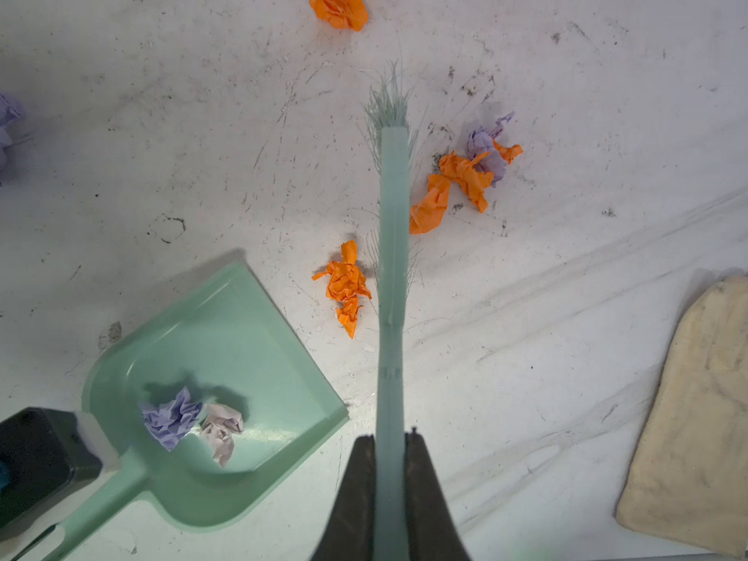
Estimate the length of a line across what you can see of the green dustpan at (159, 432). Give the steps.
True size ≈ 14.2 cm
Edge pixels: (104, 354), (225, 526)
Size in pixels = √((225 - 104)² + (526 - 354)²) = 210 px
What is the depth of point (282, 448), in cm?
25.5
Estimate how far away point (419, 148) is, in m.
0.26
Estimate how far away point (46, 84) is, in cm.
22.3
